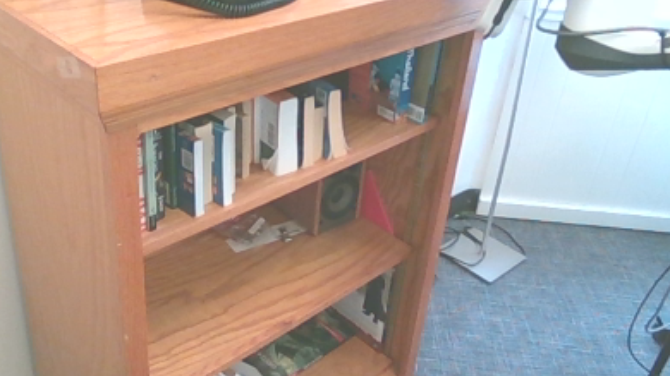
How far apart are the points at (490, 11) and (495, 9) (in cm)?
0.7
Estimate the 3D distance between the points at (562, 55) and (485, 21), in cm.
14.5
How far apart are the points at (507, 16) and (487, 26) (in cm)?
2.9
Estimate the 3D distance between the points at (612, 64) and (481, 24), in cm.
20.6
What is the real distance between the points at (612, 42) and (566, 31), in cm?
5.5
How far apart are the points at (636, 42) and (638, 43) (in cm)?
0.4
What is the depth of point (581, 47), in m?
0.78
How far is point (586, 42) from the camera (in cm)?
77.7
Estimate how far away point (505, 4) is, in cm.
90.1
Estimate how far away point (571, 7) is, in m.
0.80
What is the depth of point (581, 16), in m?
0.78
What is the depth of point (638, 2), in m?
0.76
